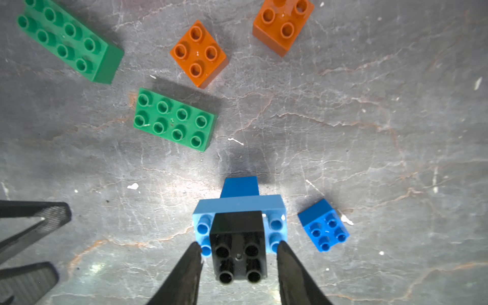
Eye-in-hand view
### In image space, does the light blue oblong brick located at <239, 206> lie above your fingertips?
Yes.

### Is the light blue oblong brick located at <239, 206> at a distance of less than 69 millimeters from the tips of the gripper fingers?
Yes.

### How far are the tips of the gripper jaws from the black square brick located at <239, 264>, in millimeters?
10 millimeters.

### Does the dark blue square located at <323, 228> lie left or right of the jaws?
Right.

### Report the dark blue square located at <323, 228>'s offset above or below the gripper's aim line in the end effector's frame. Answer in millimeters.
41 millimeters down.

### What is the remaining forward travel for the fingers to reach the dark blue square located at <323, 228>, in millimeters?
49 millimeters.

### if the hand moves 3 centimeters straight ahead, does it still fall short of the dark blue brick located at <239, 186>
Yes.

